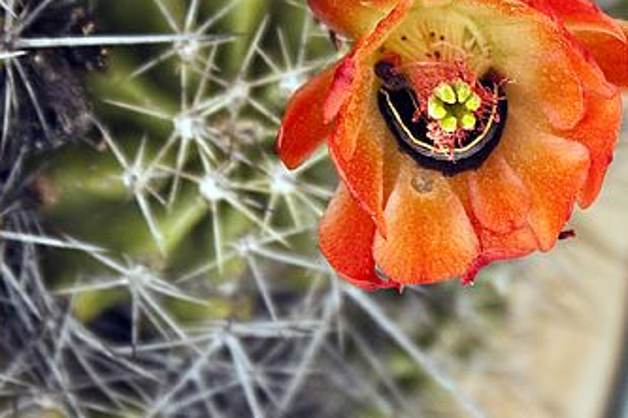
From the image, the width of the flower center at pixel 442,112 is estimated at 0.7 inches.
